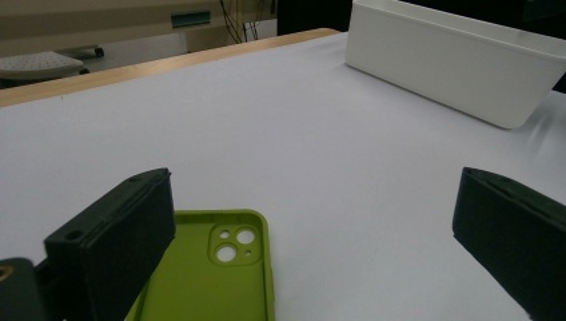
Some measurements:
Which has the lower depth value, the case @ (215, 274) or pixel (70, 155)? case @ (215, 274)
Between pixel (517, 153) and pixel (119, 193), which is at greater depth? pixel (517, 153)
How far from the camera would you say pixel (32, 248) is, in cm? 18.1
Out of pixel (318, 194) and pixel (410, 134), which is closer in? pixel (318, 194)
